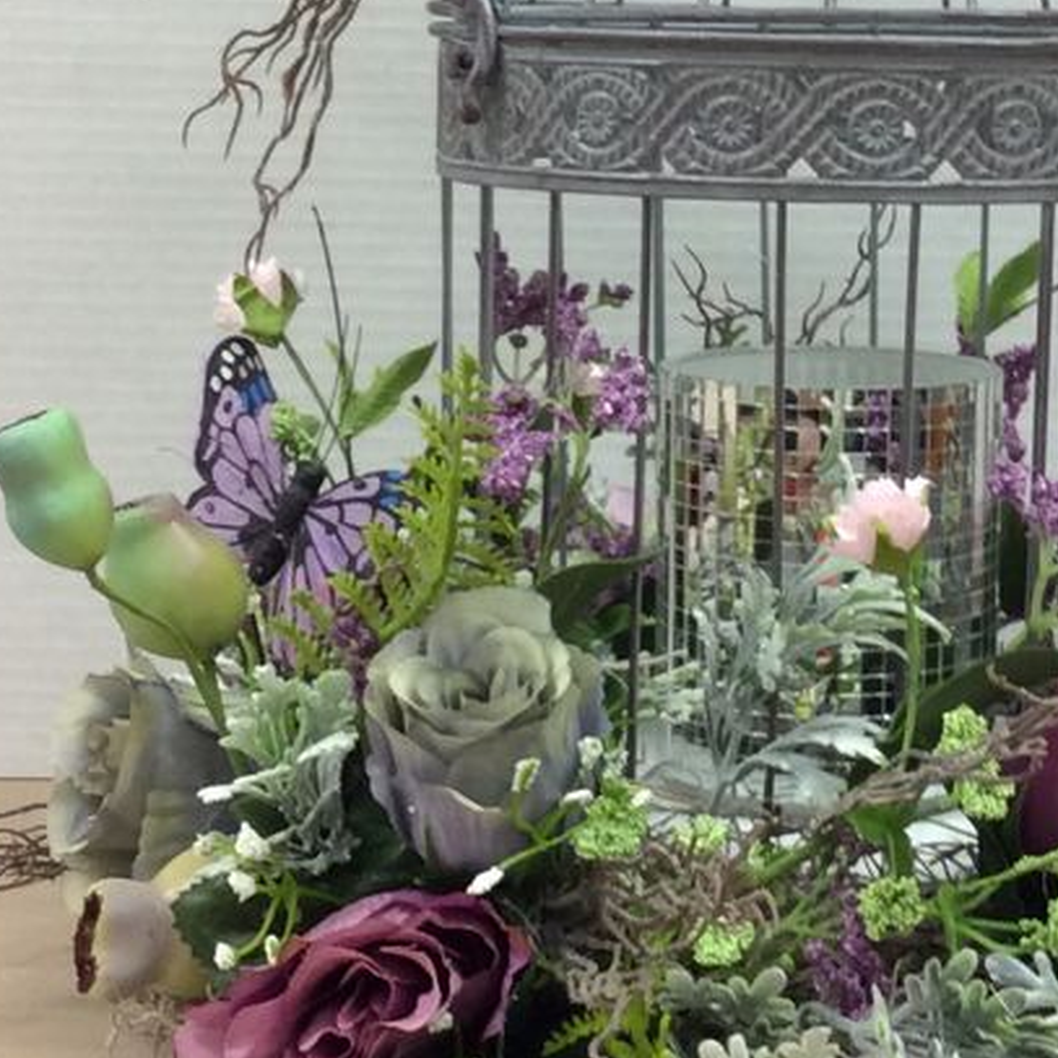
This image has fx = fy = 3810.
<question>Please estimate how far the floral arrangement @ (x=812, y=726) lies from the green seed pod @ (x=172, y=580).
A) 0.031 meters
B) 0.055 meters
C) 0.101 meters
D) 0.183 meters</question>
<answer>D)</answer>
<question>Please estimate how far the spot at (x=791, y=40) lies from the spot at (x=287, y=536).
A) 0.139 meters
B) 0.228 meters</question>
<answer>B)</answer>
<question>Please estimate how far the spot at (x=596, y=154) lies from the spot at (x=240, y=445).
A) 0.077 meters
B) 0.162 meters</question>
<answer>B)</answer>
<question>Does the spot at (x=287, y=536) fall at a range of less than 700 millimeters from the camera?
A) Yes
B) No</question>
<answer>B)</answer>
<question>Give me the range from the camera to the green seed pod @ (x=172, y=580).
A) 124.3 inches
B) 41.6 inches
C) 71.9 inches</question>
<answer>B)</answer>
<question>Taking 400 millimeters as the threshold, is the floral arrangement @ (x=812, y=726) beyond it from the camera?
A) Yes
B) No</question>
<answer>A)</answer>
